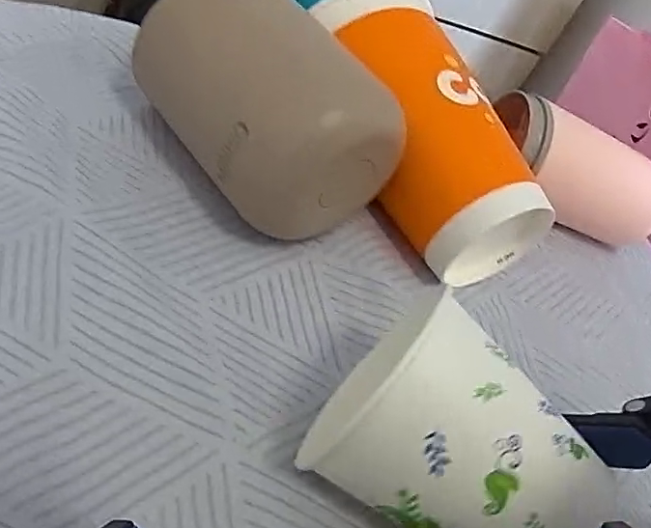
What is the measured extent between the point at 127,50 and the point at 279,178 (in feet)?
0.473

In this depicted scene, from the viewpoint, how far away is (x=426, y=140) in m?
0.297

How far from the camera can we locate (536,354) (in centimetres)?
31.4

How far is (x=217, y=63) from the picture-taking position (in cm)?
26.4

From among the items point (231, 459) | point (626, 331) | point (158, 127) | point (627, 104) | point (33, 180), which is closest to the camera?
point (231, 459)

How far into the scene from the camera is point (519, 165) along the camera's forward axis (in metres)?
0.297

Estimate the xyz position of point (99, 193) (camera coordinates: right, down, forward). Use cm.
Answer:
(-8.6, -2.8, 26.7)

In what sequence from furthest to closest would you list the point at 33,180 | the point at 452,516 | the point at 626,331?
the point at 626,331 > the point at 33,180 > the point at 452,516

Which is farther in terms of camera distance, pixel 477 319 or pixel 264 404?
pixel 477 319

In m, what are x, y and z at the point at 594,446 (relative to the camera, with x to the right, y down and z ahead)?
(0.087, 0.058, 0.217)

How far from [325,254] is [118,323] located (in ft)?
0.324

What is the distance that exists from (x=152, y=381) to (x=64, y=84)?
0.160 metres

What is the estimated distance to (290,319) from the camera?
10.43 inches

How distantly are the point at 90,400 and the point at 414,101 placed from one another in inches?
7.16

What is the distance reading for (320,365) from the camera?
25.3 centimetres

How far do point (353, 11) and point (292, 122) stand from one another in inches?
4.05

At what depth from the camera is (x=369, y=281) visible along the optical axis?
11.57 inches

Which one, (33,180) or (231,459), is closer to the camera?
(231,459)

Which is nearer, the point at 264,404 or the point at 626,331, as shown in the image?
the point at 264,404

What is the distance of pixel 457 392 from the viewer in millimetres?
186

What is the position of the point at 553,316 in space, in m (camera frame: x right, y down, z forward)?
(0.113, 0.024, 0.344)

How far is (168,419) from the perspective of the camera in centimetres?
21.2

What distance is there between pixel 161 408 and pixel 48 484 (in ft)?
0.147
